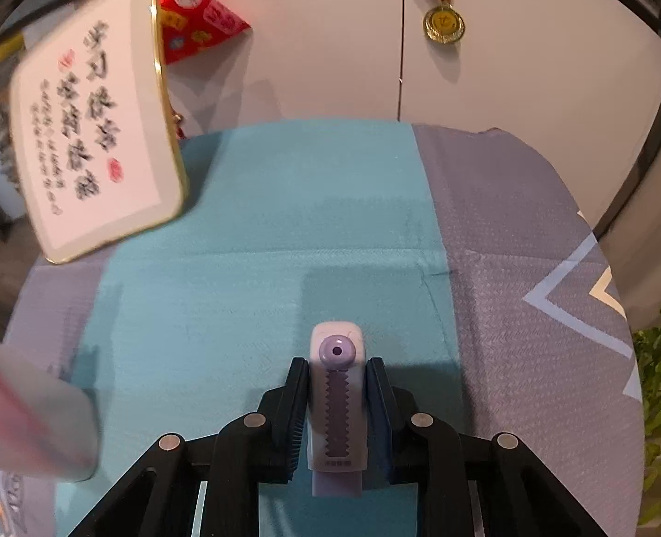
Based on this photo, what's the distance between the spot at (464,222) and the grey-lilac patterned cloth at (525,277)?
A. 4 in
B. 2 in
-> B. 2 in
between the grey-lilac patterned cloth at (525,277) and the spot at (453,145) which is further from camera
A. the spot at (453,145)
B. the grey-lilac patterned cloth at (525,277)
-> A. the spot at (453,145)
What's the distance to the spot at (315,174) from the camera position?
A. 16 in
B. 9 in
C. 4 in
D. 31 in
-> B. 9 in
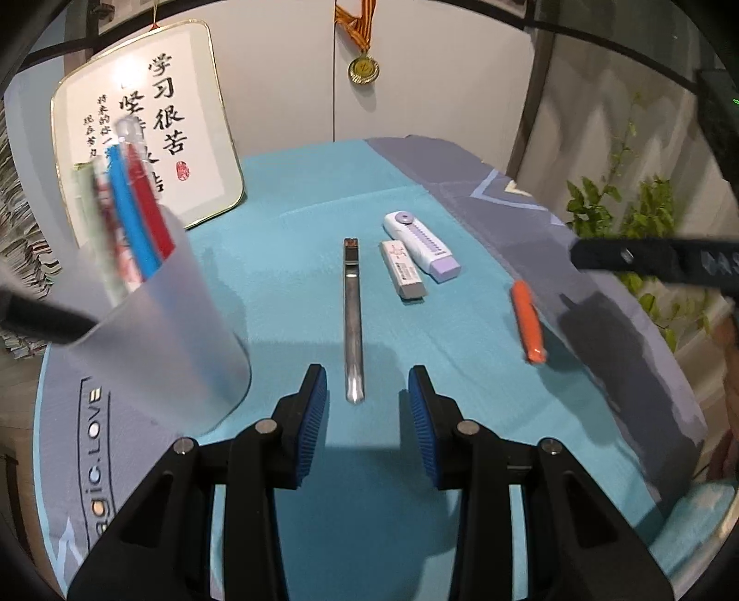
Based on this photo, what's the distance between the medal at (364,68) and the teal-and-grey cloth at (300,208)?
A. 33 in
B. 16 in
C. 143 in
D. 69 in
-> B. 16 in
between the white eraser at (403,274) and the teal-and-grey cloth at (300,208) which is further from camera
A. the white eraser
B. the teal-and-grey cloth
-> B. the teal-and-grey cloth
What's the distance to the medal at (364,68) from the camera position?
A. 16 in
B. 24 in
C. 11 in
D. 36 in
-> A. 16 in
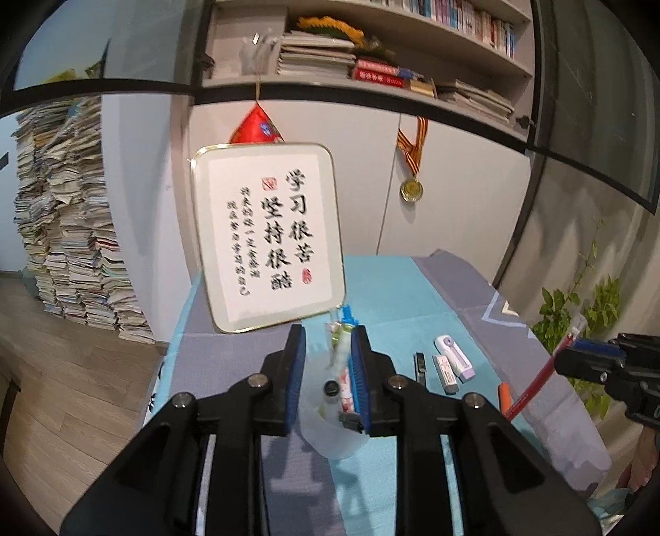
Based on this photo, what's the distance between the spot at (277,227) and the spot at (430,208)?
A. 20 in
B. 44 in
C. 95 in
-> A. 20 in
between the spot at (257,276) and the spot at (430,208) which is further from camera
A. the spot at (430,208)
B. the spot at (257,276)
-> A. the spot at (430,208)
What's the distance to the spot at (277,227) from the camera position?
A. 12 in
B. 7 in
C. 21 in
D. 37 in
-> A. 12 in
